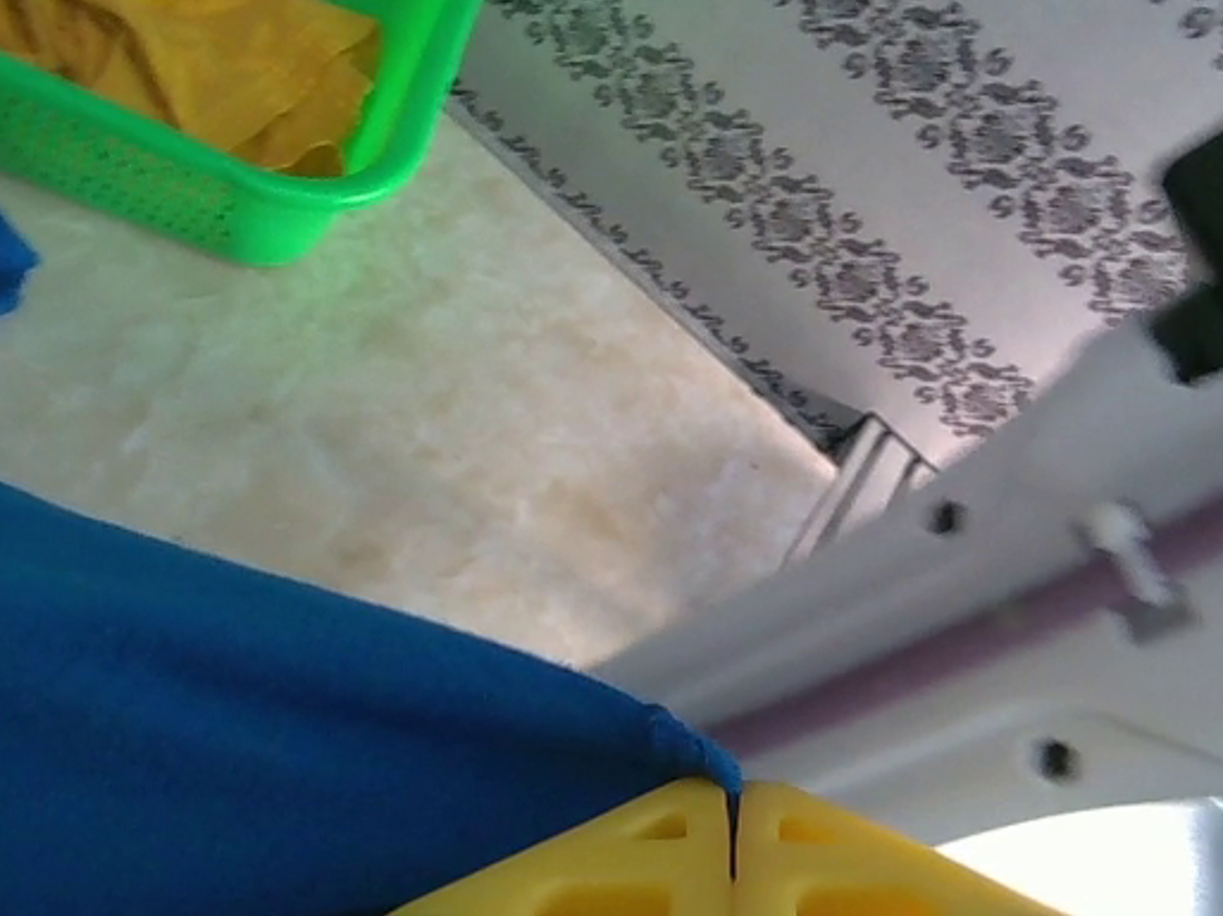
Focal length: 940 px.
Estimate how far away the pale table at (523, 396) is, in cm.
50.1
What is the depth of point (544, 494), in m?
0.504
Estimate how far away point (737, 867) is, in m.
0.073
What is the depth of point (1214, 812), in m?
0.678
